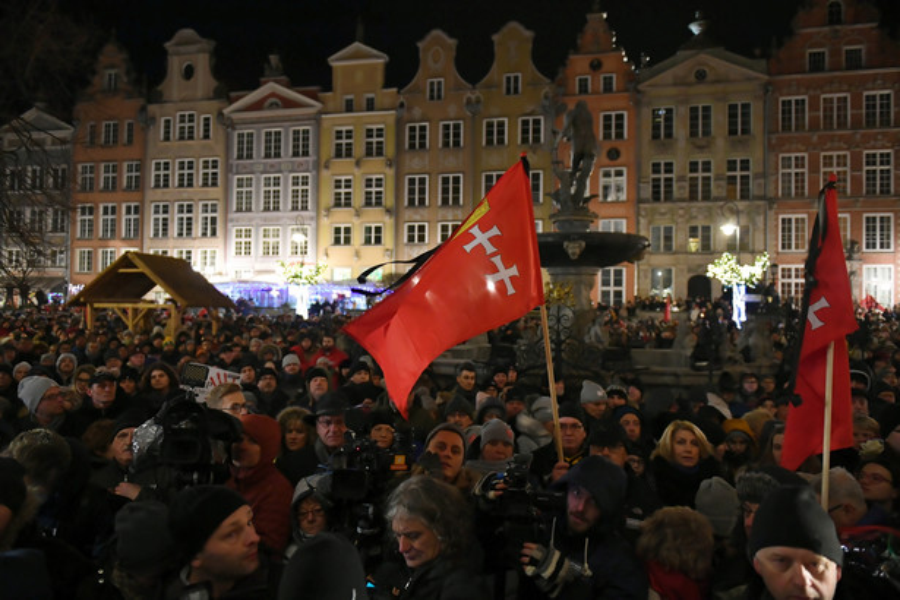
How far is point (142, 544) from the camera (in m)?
2.676
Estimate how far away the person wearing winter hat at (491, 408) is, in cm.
604.3
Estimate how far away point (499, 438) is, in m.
4.520
